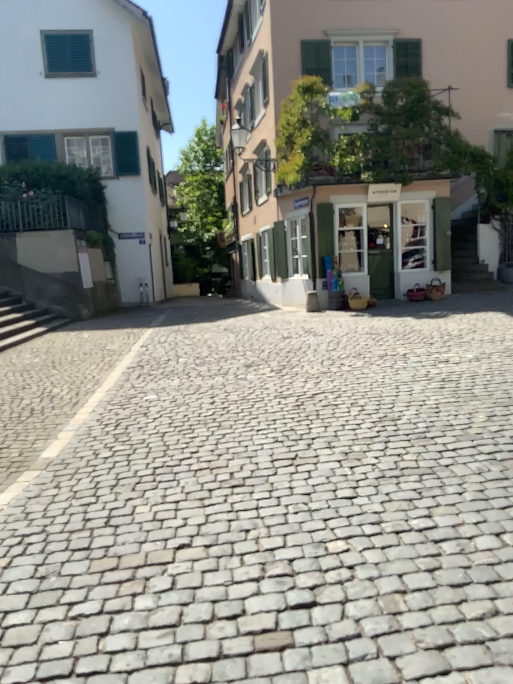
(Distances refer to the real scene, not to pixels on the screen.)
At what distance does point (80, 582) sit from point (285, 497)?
133 centimetres

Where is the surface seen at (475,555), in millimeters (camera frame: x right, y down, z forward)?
(1053, 1042, 2707)

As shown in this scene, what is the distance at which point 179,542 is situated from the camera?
10.1ft

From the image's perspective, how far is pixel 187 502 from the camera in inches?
141

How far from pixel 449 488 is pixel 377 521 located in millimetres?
609

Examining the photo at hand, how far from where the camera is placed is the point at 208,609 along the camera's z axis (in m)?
2.49

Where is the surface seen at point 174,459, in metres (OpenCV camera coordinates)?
(-0.65, 0.93, 4.37)

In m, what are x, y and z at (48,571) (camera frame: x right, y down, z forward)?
(-1.10, 1.21, 2.94)

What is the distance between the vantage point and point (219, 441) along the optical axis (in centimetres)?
469

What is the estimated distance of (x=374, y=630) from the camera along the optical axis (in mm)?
2248

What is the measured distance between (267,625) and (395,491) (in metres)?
1.45

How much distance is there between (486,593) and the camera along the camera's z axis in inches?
95.0

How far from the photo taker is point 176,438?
4816 millimetres

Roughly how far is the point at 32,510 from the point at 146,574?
1.30m

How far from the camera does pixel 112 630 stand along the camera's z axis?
2400mm

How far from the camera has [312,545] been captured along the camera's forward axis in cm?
295
